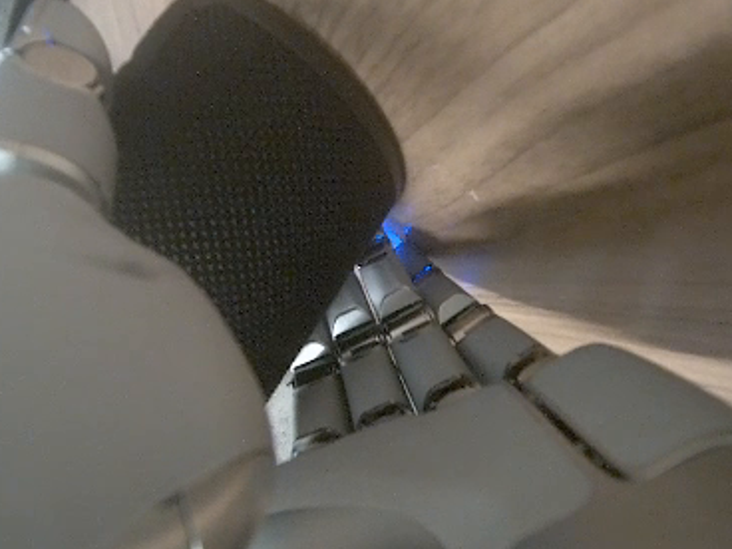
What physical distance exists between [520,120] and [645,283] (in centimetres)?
3.7

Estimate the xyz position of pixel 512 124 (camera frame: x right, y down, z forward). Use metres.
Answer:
(0.023, -0.021, 0.071)

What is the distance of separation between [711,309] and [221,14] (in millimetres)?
104

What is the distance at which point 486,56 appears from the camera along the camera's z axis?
0.064 m

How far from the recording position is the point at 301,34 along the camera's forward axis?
3.49 inches

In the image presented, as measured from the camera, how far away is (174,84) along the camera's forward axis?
94 mm

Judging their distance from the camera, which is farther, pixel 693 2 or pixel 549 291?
pixel 549 291

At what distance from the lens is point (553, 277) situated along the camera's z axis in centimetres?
9.8

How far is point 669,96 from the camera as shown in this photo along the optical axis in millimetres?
51

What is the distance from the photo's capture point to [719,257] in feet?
0.210

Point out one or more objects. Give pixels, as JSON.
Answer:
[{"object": "black mesh speaker", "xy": [253, 187]}]

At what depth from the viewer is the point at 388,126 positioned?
0.094m

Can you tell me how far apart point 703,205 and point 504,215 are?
3.6cm

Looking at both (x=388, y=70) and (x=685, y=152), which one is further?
(x=388, y=70)

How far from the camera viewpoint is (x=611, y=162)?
2.50 inches

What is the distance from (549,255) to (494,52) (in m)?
0.044

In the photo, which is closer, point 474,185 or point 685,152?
point 685,152

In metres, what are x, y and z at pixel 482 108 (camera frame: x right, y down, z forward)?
(0.019, -0.024, 0.072)
